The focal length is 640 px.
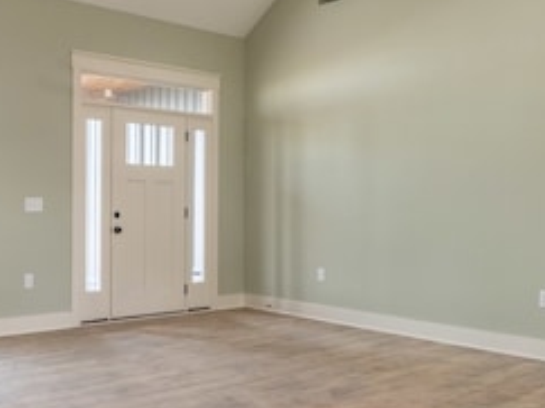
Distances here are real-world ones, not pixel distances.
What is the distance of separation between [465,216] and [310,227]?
162cm

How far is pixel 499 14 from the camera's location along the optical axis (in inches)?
215

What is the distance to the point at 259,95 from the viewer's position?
23.9 ft

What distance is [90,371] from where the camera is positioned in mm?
4265

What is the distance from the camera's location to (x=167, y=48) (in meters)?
6.64

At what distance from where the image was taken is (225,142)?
284 inches

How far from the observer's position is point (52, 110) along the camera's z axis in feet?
18.5

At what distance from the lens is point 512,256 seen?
5368mm

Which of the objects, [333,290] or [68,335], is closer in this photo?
[68,335]

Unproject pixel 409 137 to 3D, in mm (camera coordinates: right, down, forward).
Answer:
(1147, -582, 5962)

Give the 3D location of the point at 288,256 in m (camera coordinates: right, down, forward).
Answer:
(0.11, 0.56, 6.94)

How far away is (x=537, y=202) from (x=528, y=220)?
150 millimetres

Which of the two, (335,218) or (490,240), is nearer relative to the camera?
(490,240)

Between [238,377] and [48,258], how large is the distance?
7.69 feet

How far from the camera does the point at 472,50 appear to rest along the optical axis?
5590 mm

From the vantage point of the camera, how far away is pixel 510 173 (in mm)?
5398

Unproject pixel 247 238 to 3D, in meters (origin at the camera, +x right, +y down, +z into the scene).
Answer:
(-0.33, 0.40, 7.37)

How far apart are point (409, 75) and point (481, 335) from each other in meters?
2.29

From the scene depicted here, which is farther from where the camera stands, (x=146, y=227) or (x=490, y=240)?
(x=146, y=227)

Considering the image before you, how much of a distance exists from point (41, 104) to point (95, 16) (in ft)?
3.51

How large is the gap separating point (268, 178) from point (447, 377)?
128 inches
